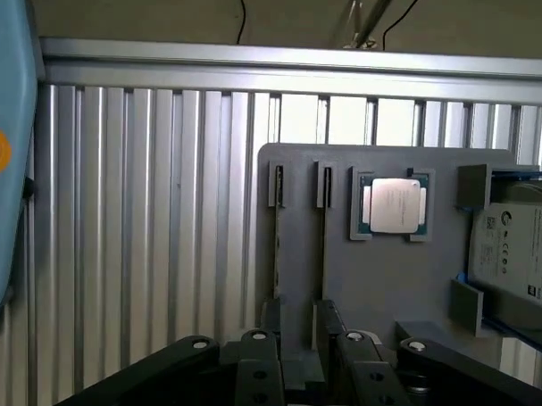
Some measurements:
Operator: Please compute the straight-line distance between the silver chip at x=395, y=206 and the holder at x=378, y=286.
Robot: The distance is about 69 mm.
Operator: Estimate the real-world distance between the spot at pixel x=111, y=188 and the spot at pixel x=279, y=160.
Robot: I'd say 142 mm.
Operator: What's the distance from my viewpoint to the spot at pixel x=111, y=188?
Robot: Somewhere near 292 mm.
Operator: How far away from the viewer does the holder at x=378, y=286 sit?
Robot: Depth: 288 mm.
